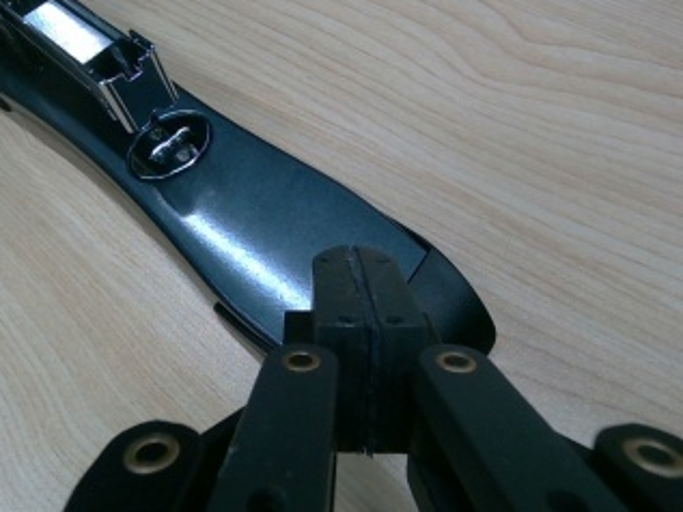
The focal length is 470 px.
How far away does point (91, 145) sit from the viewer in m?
0.146

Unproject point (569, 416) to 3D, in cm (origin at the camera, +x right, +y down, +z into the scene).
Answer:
(5.5, 3.9, 11.6)

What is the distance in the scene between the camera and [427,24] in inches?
7.29

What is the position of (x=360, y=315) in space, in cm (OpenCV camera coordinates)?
(0.3, 1.0, 7.6)

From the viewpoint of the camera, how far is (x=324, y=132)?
0.534 ft

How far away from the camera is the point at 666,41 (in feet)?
0.566

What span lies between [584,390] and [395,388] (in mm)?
68

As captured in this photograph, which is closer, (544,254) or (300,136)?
(544,254)

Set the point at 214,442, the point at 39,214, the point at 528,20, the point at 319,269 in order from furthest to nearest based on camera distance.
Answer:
the point at 528,20 > the point at 39,214 > the point at 319,269 > the point at 214,442

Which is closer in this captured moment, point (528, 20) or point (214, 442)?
point (214, 442)

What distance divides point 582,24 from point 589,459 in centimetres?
17.5

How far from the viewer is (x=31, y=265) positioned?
0.471 feet

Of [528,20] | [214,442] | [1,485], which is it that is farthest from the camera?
[528,20]

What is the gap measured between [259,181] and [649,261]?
11.1 centimetres

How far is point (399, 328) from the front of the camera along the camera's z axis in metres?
0.072

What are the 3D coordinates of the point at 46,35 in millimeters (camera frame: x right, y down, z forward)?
(-88, -66, 133)

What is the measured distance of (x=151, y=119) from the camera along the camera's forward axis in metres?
0.141

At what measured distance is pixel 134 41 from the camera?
12.4 cm

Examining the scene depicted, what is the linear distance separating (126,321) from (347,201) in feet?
0.240

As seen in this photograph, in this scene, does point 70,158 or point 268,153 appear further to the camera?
point 70,158

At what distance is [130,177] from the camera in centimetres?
14.0

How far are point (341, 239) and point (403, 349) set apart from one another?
0.056 meters

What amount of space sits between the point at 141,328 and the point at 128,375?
0.014 m
